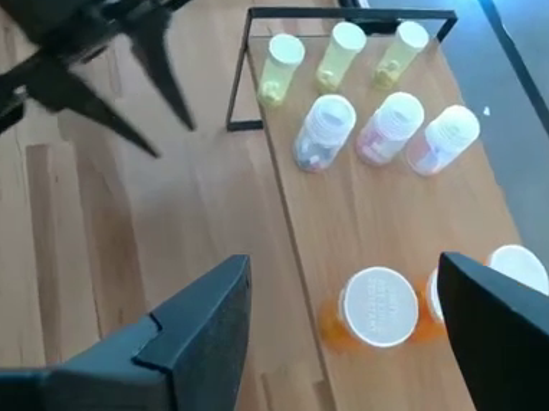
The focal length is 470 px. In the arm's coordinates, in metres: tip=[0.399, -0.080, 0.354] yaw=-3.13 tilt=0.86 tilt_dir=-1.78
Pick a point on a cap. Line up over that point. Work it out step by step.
Cap: at (380, 296)
Where the gripper would land: (222, 384)
Gap right in the image ≈ 0.069 m
Gap up in the image ≈ 0.035 m
Image right, in the arm's axes = (cos(yaw), sin(yaw)) = (cos(-3.13), sin(-3.13)) = (-1.000, -0.012)
Image up, in the arm's axes = (-sin(yaw), cos(yaw)) = (0.012, -1.000)
Move = gap right * image right + gap up * image up = 0.069 * (-1.000, -0.012) + 0.035 * (0.012, -1.000) = (-0.069, -0.036) m
Goal = tip + move = (0.399, -0.080) + (-0.069, -0.036) = (0.330, -0.116) m
Length of the move = sqrt((-0.069)^2 + (-0.036)^2) = 0.078 m
Lined up already (within 0.02 m)? 0.078 >= 0.02, so no
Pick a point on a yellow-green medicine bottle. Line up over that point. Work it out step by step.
Yellow-green medicine bottle: at (285, 48)
Where the gripper would land: (222, 384)
Gap right in the image ≈ 0.011 m
Gap up in the image ≈ 0.219 m
Image right, in the arm's axes = (cos(yaw), sin(yaw)) = (cos(-3.13), sin(-3.13)) = (-1.000, -0.012)
Image up, in the arm's axes = (-sin(yaw), cos(yaw)) = (0.012, -1.000)
Move = gap right * image right + gap up * image up = 0.011 * (-1.000, -0.012) + 0.219 * (0.012, -1.000) = (-0.008, -0.219) m
Goal = tip + move = (0.399, -0.080) + (-0.008, -0.219) = (0.391, -0.299) m
Length of the move = sqrt((-0.008)^2 + (-0.219)^2) = 0.219 m
Lined up already (within 0.02 m)? 0.219 >= 0.02, so no
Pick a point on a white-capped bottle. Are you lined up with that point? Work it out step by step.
White-capped bottle: at (395, 119)
Where the gripper would land: (222, 384)
Gap right in the image ≈ 0.094 m
Gap up in the image ≈ 0.167 m
Image right, in the arm's axes = (cos(yaw), sin(yaw)) = (cos(-3.13), sin(-3.13)) = (-1.000, -0.012)
Image up, in the arm's axes = (-sin(yaw), cos(yaw)) = (0.012, -1.000)
Move = gap right * image right + gap up * image up = 0.094 * (-1.000, -0.012) + 0.167 * (0.012, -1.000) = (-0.092, -0.168) m
Goal = tip + move = (0.399, -0.080) + (-0.092, -0.168) = (0.307, -0.248) m
Length of the move = sqrt((-0.092)^2 + (-0.168)^2) = 0.192 m
Lined up (within 0.02 m)? 0.192 >= 0.02, so no
